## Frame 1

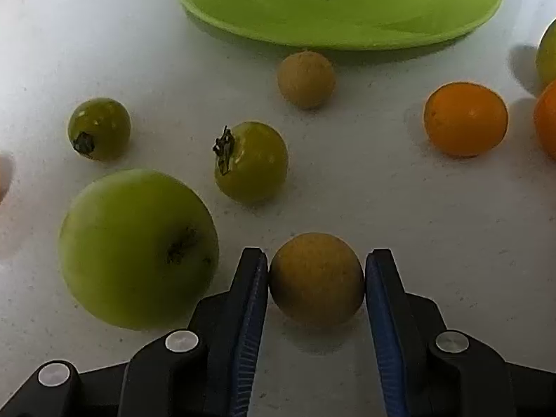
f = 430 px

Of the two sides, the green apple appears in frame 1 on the left.
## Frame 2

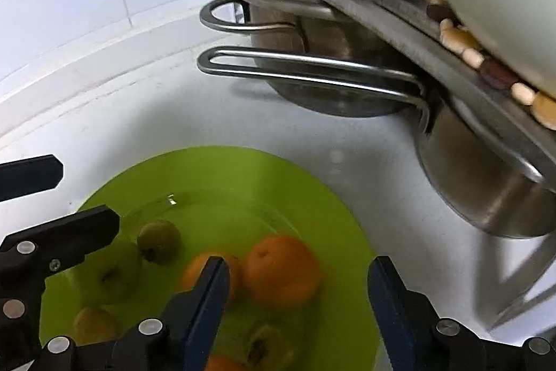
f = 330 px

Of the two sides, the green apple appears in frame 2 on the left.
